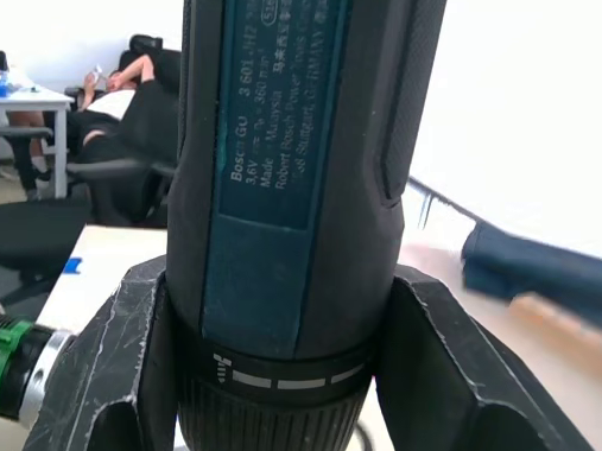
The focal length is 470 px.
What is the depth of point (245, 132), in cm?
6.1
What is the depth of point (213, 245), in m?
0.067
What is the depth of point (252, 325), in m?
0.068
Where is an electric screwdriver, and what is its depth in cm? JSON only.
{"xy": [311, 31], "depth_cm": 5.6}
